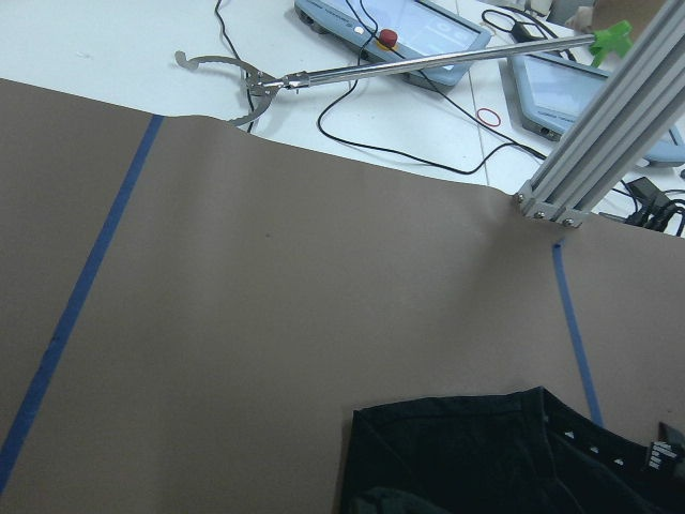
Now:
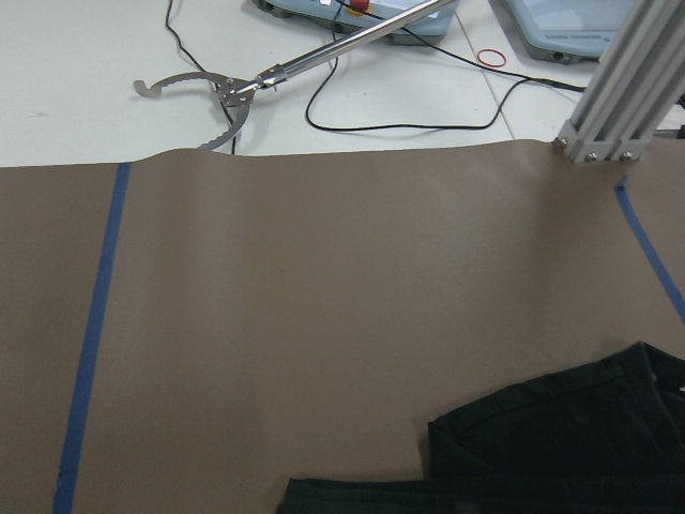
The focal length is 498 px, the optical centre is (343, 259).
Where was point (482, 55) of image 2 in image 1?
[481, 112]
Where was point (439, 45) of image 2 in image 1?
[447, 94]
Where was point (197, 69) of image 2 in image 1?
[234, 56]
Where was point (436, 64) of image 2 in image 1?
[440, 109]
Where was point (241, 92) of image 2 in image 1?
[267, 86]
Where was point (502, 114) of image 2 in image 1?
[485, 166]
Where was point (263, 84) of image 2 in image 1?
[288, 84]
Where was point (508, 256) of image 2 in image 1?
[452, 272]
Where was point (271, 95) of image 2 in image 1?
[292, 96]
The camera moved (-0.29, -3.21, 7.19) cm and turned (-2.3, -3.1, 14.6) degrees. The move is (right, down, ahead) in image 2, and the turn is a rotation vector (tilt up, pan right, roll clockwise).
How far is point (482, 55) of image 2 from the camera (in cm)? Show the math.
In image 1: (481, 112)
Lens distortion: small
With the camera's turn undone = (481, 112) rotated by (2.3, 3.1, -14.6) degrees = (467, 53)
Shift in x = 467 - 482 = -15 px
Pixels from centre = 467 - 343 = 124 px
Depth = (focal length * move right - pixels from centre * move ahead) / shift = (498 * (-0.29) - 124 * 7.19) / (-15) = (-144.42 - 891.56) / (-15) = -1035.98 / (-15) = 69.1 cm
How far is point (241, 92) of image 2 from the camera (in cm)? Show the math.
In image 1: (267, 86)
Lens distortion: small
With the camera's turn undone = (267, 86) rotated by (2.3, 3.1, -14.6) degrees = (249, 87)
Shift in x = 249 - 241 = 8 px, too small to triangulate
Estimated depth: about 58.4 cm
